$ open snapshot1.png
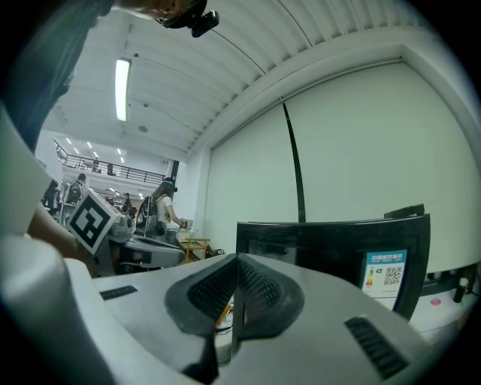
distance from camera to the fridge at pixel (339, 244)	0.13 m
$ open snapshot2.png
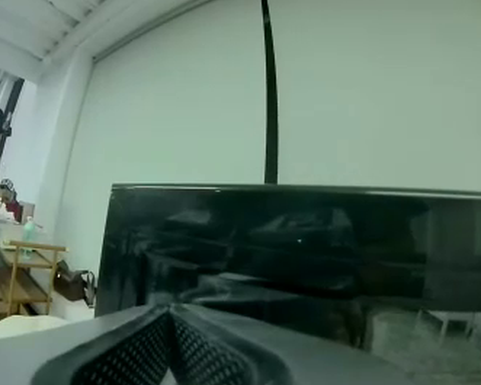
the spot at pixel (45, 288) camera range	1.00 m
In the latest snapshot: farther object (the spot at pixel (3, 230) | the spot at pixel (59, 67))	The spot at pixel (59, 67)
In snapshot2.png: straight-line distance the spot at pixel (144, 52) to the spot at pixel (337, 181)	1.55 m
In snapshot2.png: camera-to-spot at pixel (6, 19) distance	1.01 m
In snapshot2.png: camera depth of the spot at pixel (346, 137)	0.87 m
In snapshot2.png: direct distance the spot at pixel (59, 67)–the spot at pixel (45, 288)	2.18 m
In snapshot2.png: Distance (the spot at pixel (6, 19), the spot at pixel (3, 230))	2.13 m
